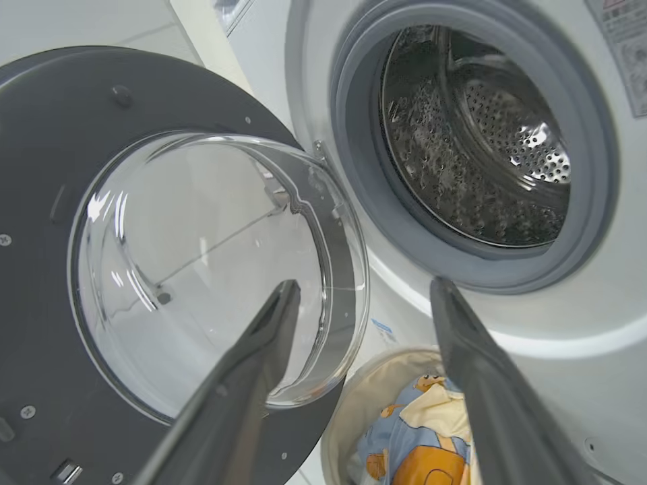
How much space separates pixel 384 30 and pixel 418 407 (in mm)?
444

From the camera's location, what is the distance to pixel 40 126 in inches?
9.06

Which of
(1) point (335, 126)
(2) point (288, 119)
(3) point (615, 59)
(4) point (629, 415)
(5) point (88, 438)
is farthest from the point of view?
(2) point (288, 119)

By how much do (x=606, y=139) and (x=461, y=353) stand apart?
229 mm

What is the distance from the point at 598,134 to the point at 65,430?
0.40m

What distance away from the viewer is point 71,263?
242mm

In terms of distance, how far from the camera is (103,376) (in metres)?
0.25

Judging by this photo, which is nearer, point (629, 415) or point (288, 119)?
point (629, 415)

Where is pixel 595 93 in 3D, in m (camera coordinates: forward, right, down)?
(0.193, 0.177, -0.098)

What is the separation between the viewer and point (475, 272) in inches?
16.30

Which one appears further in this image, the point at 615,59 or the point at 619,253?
the point at 619,253

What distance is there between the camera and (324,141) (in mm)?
487

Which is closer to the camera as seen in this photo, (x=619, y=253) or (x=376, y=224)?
(x=619, y=253)

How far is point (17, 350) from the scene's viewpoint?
21.4 centimetres

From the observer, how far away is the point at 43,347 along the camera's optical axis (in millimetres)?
225

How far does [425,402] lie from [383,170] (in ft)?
1.08

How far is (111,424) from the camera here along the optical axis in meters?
0.24

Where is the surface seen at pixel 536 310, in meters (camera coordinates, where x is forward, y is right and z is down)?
(0.352, 0.241, 0.078)

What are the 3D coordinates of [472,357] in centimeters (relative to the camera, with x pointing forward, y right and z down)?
(6.6, 3.1, 2.4)

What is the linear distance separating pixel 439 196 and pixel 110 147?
1.427ft

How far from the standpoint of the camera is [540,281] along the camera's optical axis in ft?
1.05

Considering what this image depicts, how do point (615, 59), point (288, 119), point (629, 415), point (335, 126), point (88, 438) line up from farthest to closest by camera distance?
point (288, 119)
point (335, 126)
point (629, 415)
point (88, 438)
point (615, 59)

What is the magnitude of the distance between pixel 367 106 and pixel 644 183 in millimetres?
315
